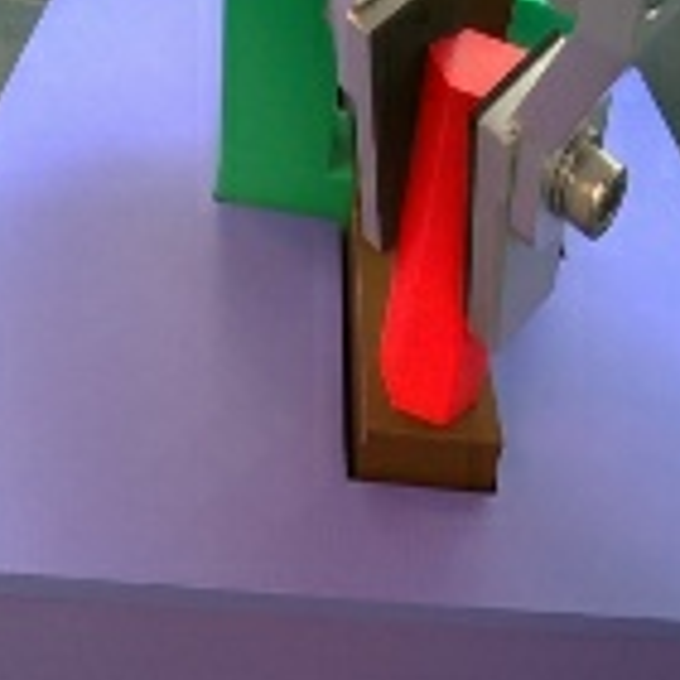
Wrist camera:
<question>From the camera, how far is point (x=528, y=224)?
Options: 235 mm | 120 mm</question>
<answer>120 mm</answer>
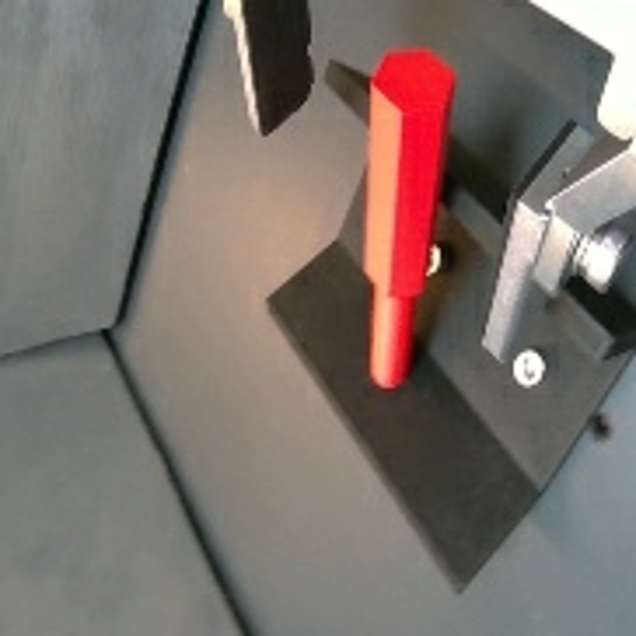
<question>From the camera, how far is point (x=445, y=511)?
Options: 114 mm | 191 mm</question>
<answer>191 mm</answer>
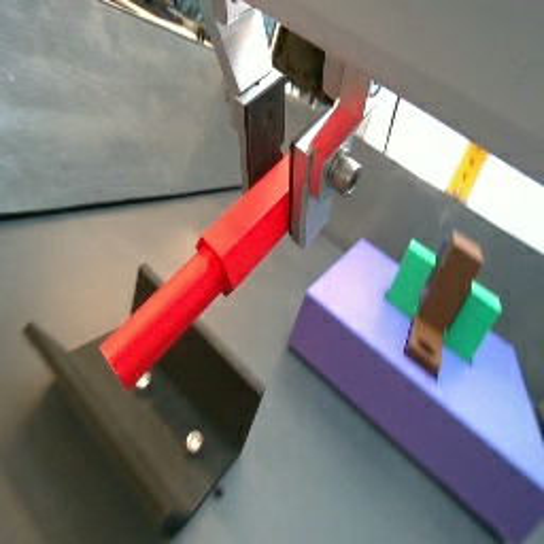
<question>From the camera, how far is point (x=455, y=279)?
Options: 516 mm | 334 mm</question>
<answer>334 mm</answer>
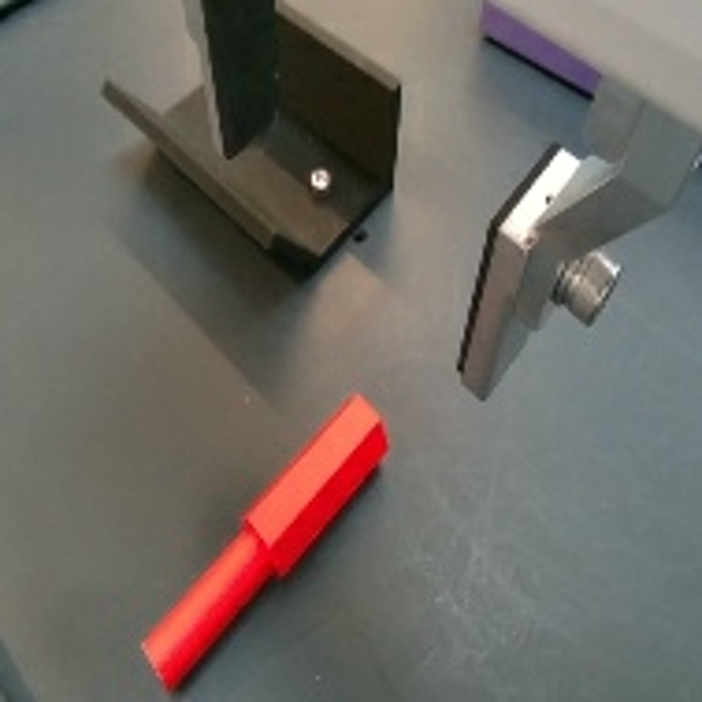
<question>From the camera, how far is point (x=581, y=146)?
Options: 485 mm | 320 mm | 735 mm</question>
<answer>320 mm</answer>
